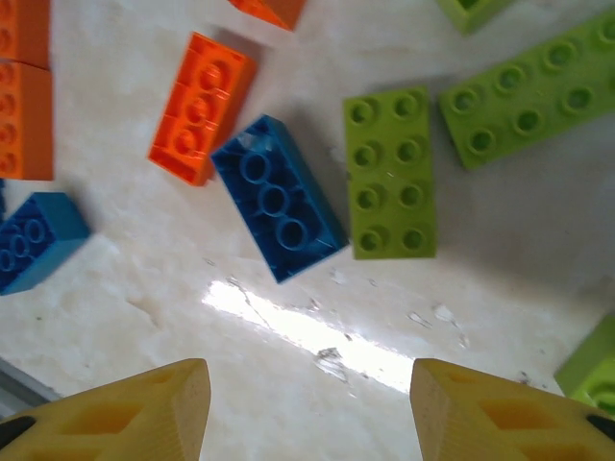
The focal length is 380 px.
Operator: Is the orange lego at (216, 74) leftwards compared to the claw? Yes or no?
Robot: yes
Operator: Is the green lego at (387, 124) leftwards compared to the claw? Yes or no?
Robot: no
Operator: Is the lime green brick at (555, 86) leftwards compared to the claw? Yes or no?
Robot: no
Operator: Is the orange brick at (26, 125) leftwards compared to the claw? Yes or no?
Robot: yes
Operator: In the gripper's camera frame: up or down to point at the lime green brick at (555, 86)? Answer in a sentence.
Robot: That's a move up.
Operator: The blue lego at (291, 221) — how much sideways and how much up or down to line up? Roughly is fine. Answer in a sentence.
Robot: You'd go 1cm left and 1cm up.
Operator: would 10cm of forward travel leave the gripper short of the blue lego at (291, 221)
Yes or no?
Robot: no
